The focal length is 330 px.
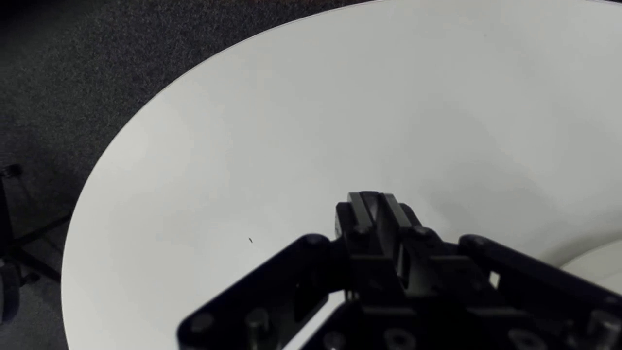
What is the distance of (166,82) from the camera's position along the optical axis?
4.060 feet

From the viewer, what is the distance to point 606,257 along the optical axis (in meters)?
0.32

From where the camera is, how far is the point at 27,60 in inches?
53.73

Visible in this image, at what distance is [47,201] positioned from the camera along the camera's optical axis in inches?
62.86

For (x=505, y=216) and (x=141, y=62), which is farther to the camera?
(x=141, y=62)

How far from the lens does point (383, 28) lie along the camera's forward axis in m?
0.33

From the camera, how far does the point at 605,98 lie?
0.975 ft

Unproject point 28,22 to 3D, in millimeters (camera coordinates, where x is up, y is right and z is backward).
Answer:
(599, -1090, -1309)

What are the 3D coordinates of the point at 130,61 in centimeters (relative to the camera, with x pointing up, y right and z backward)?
(42.4, -65.7, -124.7)

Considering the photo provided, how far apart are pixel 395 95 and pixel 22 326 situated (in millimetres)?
2521

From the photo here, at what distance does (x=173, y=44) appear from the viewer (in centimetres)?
118.0

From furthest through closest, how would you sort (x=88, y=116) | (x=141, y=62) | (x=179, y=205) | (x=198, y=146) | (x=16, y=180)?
1. (x=16, y=180)
2. (x=88, y=116)
3. (x=141, y=62)
4. (x=179, y=205)
5. (x=198, y=146)

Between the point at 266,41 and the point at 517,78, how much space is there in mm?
250

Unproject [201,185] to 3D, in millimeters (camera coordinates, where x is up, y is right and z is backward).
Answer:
(-14, -136, -434)

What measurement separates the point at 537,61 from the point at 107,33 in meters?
1.40

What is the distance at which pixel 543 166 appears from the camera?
0.33 metres

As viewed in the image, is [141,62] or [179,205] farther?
[141,62]

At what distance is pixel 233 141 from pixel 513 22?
0.31m

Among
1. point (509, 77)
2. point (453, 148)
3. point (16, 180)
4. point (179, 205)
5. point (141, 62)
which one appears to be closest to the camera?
point (509, 77)

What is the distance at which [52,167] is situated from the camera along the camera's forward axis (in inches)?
59.78

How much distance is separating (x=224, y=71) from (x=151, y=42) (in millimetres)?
1010

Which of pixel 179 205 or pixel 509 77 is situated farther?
pixel 179 205

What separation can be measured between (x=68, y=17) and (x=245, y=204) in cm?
132.5
